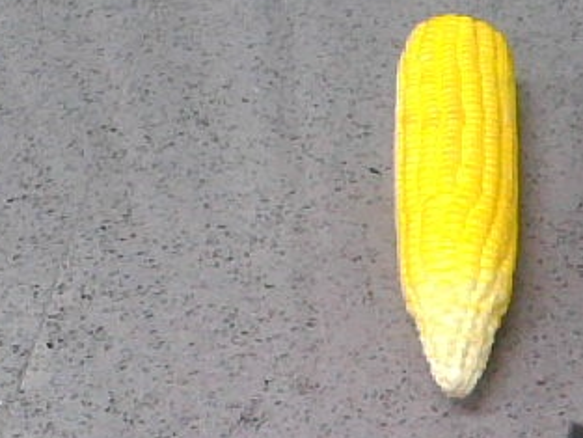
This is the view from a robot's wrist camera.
**Could you check which is nearer to the camera, point x=447, y=323 or point x=209, y=269?
A: point x=209, y=269 B: point x=447, y=323**
B

**Roughly how far is point x=354, y=140 from point x=209, y=269 in the actual scene?
A: 134 millimetres B: 95 millimetres**
B

**Roughly how far is point x=501, y=334 from point x=446, y=401 in the actual scene?
A: 13 millimetres B: 37 millimetres C: 22 millimetres D: 7 millimetres**
B

**Where along the depth axis is point x=501, y=334, counting from the camera?
A: 334 millimetres B: 538 millimetres C: 867 millimetres**
A

